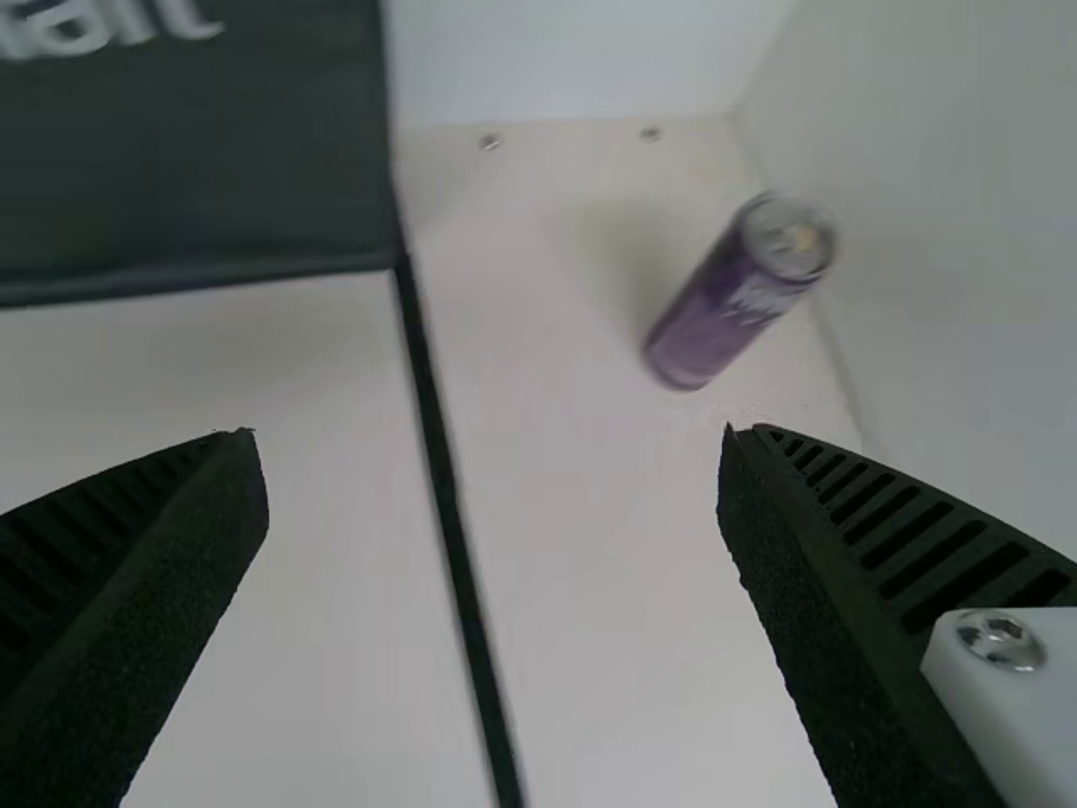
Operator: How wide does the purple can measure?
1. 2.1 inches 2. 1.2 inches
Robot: 1.
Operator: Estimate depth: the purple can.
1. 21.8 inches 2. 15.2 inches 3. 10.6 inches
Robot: 2.
